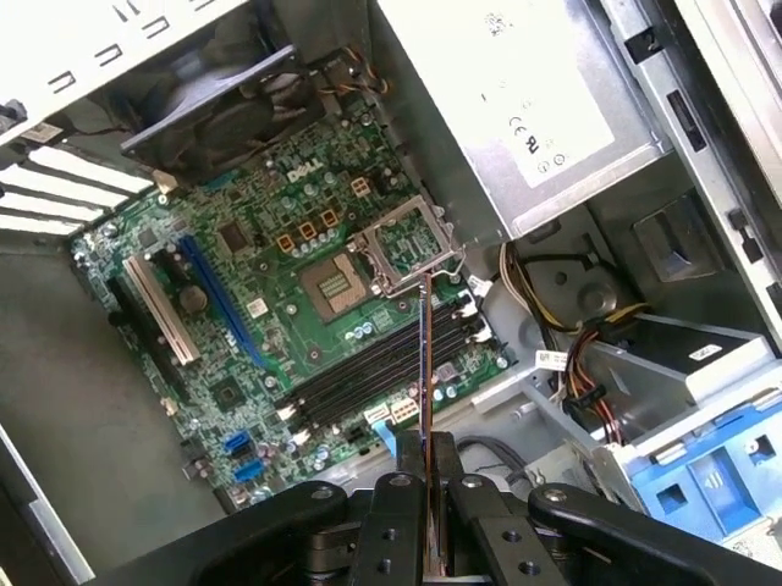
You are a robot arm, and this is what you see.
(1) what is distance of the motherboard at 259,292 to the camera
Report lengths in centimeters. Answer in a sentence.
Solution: From where the picture was taken, the motherboard at 259,292 is about 35.4 cm away.
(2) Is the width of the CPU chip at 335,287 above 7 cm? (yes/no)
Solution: No.
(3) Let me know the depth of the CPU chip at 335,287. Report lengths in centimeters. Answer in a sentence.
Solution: The CPU chip at 335,287 has a depth from the camera of 35.2 cm.
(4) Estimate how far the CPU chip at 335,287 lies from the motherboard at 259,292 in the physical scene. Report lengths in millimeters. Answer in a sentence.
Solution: The actual distance between the motherboard at 259,292 and the CPU chip at 335,287 is close to 56 mm.
